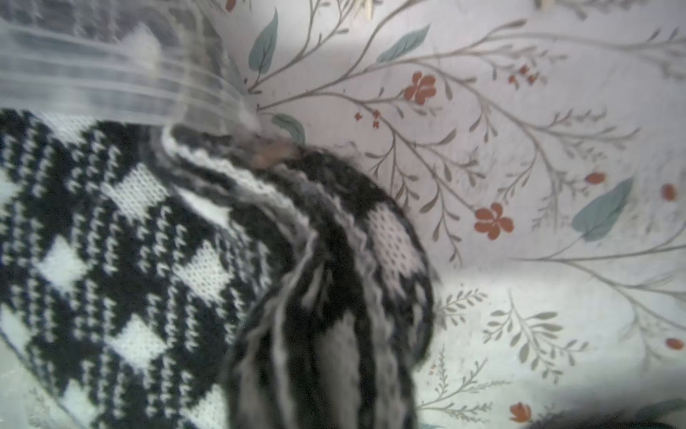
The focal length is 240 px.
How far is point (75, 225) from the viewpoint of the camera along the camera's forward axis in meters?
0.119

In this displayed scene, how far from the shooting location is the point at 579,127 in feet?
0.384

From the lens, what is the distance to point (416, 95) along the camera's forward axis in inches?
5.04

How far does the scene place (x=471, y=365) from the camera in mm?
138

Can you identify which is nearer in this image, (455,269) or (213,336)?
(213,336)

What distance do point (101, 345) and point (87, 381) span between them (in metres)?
0.026

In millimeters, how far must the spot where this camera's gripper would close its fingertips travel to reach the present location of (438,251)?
74

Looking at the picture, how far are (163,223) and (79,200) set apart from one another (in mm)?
47

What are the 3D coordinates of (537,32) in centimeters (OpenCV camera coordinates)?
(9.6, -8.1, 11.6)

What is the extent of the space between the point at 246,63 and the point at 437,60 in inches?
4.24

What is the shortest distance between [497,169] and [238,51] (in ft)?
0.522

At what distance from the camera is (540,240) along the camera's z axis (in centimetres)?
12.5

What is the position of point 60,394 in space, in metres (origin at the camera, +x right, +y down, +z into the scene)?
(-0.158, 0.097, 0.136)

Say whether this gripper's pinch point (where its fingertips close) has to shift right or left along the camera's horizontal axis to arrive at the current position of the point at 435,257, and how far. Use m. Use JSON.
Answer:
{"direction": "right", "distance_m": 0.053}

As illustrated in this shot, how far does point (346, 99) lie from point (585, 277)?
15.3 cm

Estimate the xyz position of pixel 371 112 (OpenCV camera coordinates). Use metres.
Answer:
(0.017, -0.051, 0.133)

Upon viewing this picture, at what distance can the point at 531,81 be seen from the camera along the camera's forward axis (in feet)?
0.389

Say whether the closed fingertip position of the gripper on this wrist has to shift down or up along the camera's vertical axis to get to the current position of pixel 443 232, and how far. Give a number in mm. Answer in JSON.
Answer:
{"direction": "up", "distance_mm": 40}

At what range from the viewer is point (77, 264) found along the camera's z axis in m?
0.122

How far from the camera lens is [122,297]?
0.392ft

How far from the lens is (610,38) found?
4.39 inches

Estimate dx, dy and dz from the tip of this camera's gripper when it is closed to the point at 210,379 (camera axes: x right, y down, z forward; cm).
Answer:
(-6.3, 2.5, 2.1)
